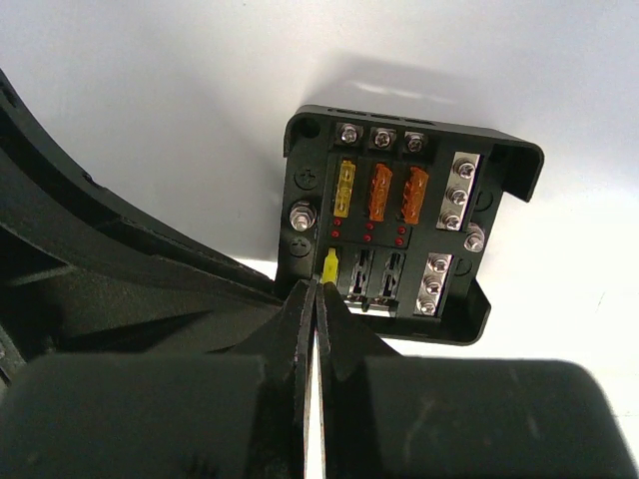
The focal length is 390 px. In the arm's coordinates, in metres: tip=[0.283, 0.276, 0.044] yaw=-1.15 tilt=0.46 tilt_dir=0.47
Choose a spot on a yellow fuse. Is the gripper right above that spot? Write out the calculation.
Yellow fuse: pixel (346, 170)
Where the gripper would land: (310, 268)
Error right in the image ≈ 0.015 m
Error up in the image ≈ 0.045 m
Image right, in the arm's axes = (cos(yaw), sin(yaw)) = (cos(-1.15), sin(-1.15)) = (0.408, -0.913)
Image up, in the arm's axes = (-sin(yaw), cos(yaw)) = (0.913, 0.408)
Move = error right × image right + error up × image up = 0.015 × (0.408, -0.913) + 0.045 × (0.913, 0.408) = (0.047, 0.005) m
New position = tip + move = (0.283, 0.276) + (0.047, 0.005) = (0.330, 0.281) m
Length of the move = √(0.047² + 0.005²) = 0.047 m
Lined up (within 0.02 m)? 0.047 ≥ 0.02, so no
